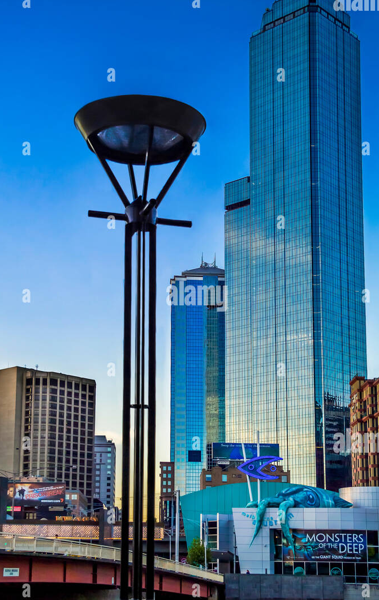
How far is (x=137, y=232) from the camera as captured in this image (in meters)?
14.7

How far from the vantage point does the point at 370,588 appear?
7685 centimetres

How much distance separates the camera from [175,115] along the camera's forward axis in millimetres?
14090

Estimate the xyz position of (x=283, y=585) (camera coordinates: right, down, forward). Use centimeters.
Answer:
(828, 2522, 7415)

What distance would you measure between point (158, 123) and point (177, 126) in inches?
13.3

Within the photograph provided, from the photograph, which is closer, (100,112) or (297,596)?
(100,112)

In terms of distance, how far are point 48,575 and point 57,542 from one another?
2.06m

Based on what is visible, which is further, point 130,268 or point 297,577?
point 297,577

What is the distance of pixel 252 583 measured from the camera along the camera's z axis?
73187 mm

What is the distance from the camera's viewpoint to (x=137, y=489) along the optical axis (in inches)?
537

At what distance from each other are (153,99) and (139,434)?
216 inches

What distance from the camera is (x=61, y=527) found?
2897 inches

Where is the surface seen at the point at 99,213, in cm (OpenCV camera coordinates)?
(-159, -152, 1498)

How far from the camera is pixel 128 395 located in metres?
13.6

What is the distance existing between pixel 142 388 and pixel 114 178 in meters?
3.63

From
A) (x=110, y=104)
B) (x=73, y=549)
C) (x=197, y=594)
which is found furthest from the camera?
(x=197, y=594)

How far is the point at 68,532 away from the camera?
7730cm

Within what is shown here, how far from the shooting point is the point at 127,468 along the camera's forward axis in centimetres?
1381

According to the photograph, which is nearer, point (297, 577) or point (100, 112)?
point (100, 112)

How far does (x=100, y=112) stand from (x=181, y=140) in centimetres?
146

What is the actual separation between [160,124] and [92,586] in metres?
44.8

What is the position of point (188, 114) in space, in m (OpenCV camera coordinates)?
(-0.02, -3.10, 14.23)

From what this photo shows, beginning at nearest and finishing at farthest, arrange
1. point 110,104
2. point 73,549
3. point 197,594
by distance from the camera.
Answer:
point 110,104, point 73,549, point 197,594
